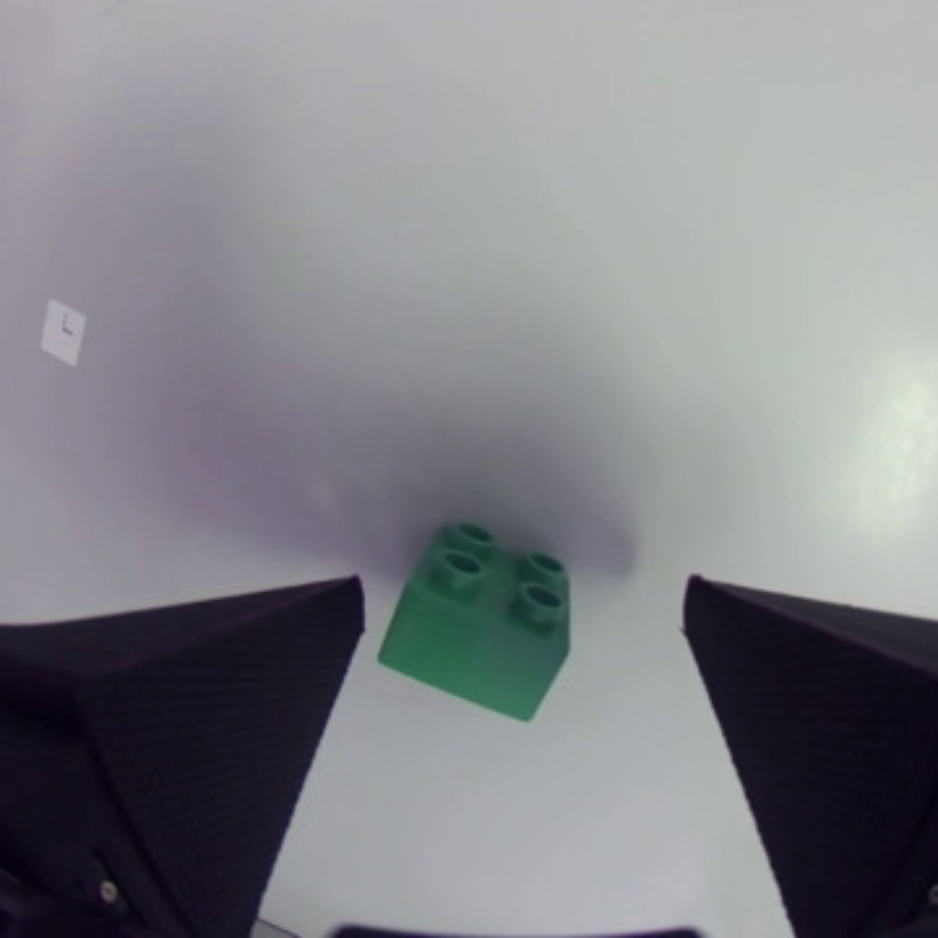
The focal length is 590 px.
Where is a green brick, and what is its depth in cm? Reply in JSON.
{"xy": [478, 621], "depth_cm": 10.0}
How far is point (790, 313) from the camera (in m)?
0.116
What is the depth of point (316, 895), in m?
0.164
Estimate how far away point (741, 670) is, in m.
0.085
